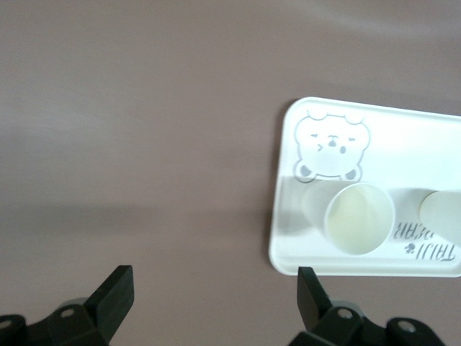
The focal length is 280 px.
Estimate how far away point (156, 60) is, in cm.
30.6
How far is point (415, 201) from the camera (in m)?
0.38
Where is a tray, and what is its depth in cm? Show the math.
Pixel: (411, 154)
Edges: (364, 275), (366, 104)
Span in the image = sqrt((366 - 364)**2 + (275 - 104)**2) = 171 px
Real span ~ 22.5 cm
Distance from the camera = focal length * real span / span in the image = 280 * 22.5 / 171 = 36.8 cm
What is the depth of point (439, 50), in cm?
35.7
